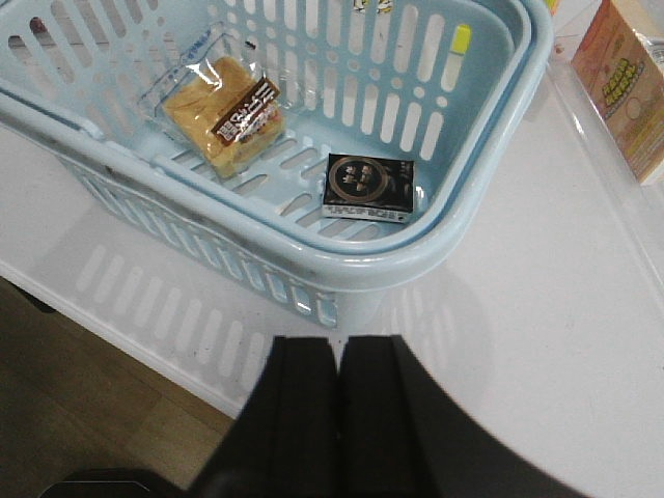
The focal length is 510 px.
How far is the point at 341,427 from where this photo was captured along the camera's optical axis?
84 mm

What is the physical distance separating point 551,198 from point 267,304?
0.27 meters

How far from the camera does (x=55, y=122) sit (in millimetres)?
249

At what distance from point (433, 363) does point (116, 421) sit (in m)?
0.98

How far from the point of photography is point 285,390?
9.2 cm

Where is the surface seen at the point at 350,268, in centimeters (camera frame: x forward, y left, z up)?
(21.3, -0.9, -1.3)

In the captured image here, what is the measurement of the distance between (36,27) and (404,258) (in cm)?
30.5

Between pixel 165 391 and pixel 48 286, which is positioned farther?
pixel 165 391

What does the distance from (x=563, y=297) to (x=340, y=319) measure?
188 millimetres

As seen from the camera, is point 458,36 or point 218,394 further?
point 218,394

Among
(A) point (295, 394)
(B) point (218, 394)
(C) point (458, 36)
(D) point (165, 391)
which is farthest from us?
(D) point (165, 391)

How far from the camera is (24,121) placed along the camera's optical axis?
25.2 centimetres

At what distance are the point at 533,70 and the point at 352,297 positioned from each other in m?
0.15

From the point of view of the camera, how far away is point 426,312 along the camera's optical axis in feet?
1.31

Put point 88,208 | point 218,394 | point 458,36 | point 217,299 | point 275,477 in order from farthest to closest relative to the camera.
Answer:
1. point 88,208
2. point 217,299
3. point 218,394
4. point 458,36
5. point 275,477

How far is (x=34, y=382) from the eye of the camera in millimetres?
1183

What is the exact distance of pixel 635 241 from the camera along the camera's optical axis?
1.419 feet

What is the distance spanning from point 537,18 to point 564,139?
0.731ft

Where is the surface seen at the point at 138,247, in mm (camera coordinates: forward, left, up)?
(428, 159, -9)

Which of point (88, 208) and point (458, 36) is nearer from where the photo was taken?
point (458, 36)

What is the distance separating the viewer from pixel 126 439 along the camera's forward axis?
111.9 centimetres

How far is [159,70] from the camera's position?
0.45 meters

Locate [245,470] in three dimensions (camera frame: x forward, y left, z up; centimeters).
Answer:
(7.2, 1.2, -3.3)
